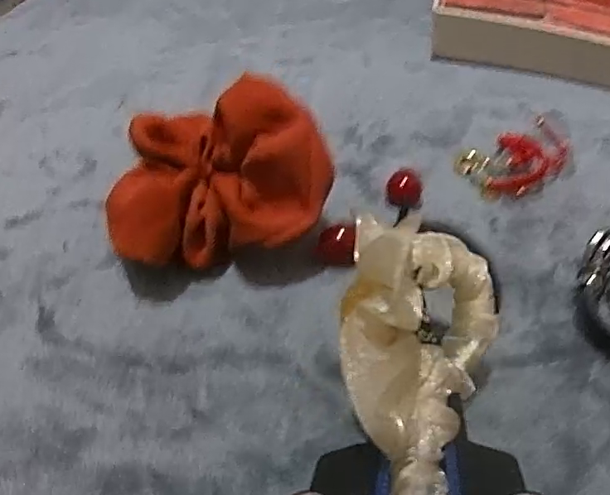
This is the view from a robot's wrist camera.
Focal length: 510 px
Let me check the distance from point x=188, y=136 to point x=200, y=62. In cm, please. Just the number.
15.6
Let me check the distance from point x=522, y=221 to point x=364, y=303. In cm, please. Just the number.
10.5
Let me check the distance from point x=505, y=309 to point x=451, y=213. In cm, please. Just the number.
5.2
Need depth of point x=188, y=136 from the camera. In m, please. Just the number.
0.202
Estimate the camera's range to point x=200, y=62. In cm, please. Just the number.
33.2
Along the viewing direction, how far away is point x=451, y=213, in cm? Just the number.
20.2
